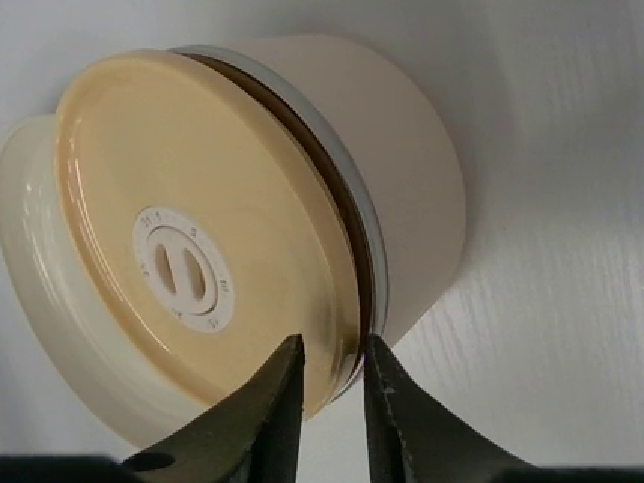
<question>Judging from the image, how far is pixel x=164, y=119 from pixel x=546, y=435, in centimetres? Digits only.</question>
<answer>16.6</answer>
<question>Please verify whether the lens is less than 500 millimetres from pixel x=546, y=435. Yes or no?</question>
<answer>yes</answer>
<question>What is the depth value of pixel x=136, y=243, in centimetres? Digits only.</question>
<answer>18.4</answer>
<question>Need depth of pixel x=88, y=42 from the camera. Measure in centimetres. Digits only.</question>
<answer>28.2</answer>
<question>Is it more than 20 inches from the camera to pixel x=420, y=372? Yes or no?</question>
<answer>no</answer>
